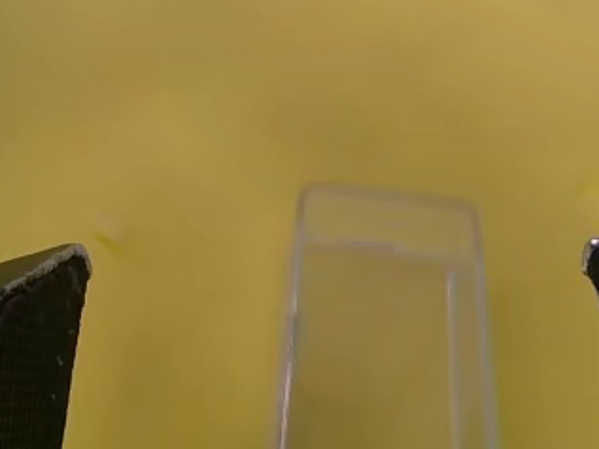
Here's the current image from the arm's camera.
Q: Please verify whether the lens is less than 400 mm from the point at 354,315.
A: Yes.
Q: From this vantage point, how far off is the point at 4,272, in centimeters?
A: 8.5 cm.
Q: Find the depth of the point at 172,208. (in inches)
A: 6.3 in.
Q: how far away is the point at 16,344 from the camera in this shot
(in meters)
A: 0.074 m.
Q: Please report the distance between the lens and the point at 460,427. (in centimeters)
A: 13.1 cm.
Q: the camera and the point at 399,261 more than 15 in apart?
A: No.
